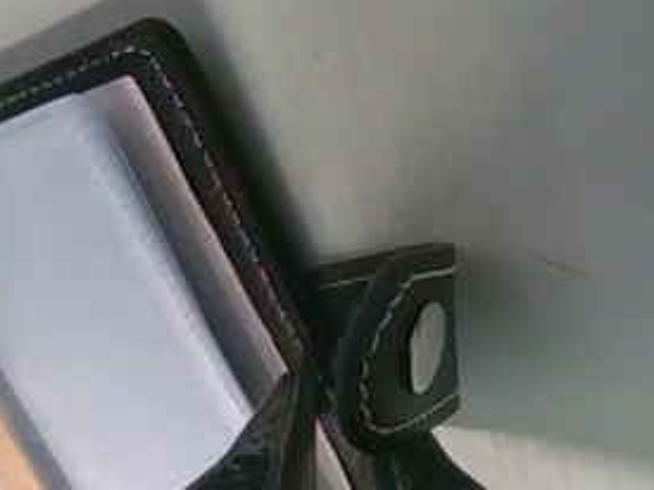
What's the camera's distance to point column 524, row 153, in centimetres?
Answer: Looks like 12.0 centimetres.
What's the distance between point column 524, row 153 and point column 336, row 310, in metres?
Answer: 0.038 metres or so.
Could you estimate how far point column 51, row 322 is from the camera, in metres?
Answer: I'd estimate 0.168 metres.
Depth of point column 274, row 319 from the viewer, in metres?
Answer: It's roughly 0.143 metres from the lens.
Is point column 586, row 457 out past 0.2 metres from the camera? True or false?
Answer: false
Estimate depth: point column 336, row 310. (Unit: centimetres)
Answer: The depth is 14.3 centimetres.
